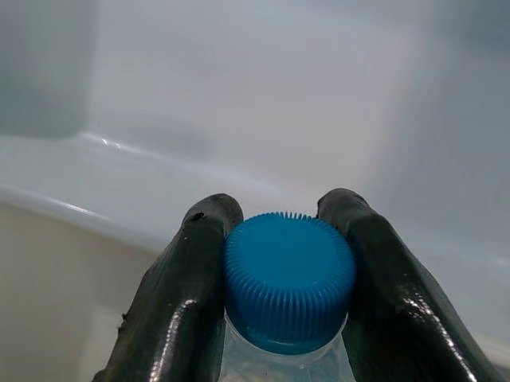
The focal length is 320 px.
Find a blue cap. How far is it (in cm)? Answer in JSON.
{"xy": [291, 270], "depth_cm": 6.6}
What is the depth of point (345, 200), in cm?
8.7
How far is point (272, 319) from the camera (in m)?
0.063
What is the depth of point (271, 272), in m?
0.065
